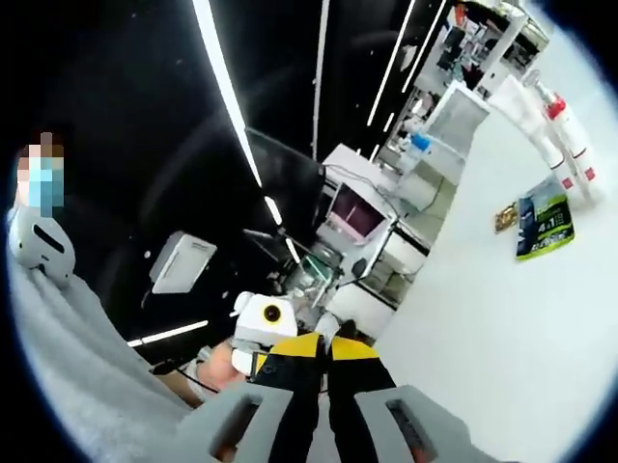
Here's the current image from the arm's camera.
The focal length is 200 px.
The estimated depth of the monitor near (353, 217) from the camera is 0.9 meters.
Looking through the camera, point (355, 304) is about 1.7 meters away.
The camera depth at point (493, 208) is 0.3 meters.
The actual distance between point (175, 182) and point (480, 251) is close to 2.5 meters.
In the real scene, point (355, 304) and the monitor near (353, 217) are separated by 1.1 meters, point to point.
The picture puts point (286, 93) at a depth of 2.2 meters.
